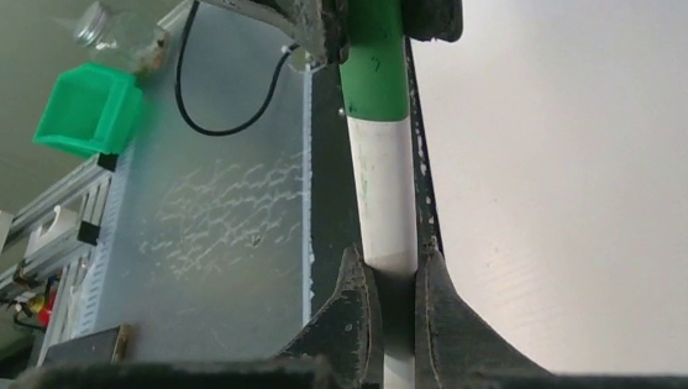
the surface at (129, 108) vs the surface at (329, 130) nearer: The surface at (329, 130).
the white-barrelled pen near (387, 180) ↔ the green cap near (371, 20) distance: 3.3 centimetres.
3D dist the surface at (367, 203) to the surface at (129, 108): 77.8 centimetres.
the green cap near (371, 20) z-depth: 10.1 centimetres.
the white-barrelled pen near (387, 180) camera range: 11.3 centimetres.
farther from viewpoint the surface at (190, 247) vs the surface at (574, 200): The surface at (190, 247).
line length the surface at (8, 42) to the surface at (190, 247): 94.4 centimetres.
